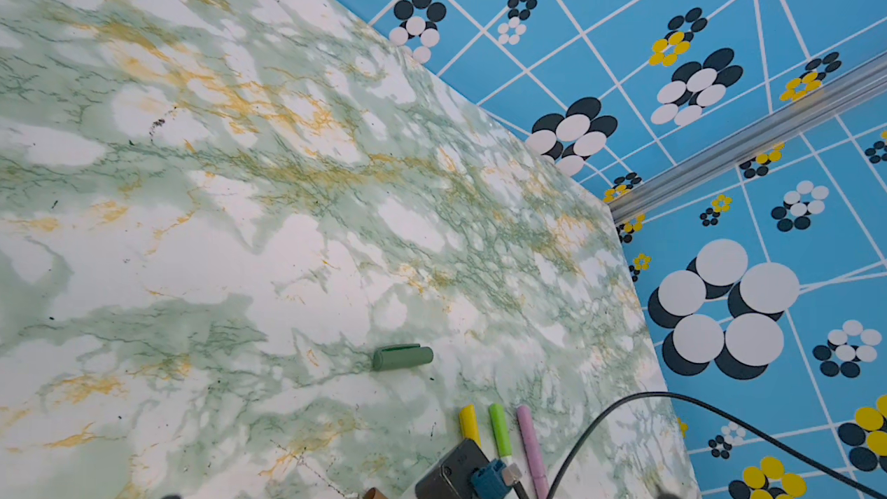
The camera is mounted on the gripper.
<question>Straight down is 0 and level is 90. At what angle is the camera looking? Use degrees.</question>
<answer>55</answer>
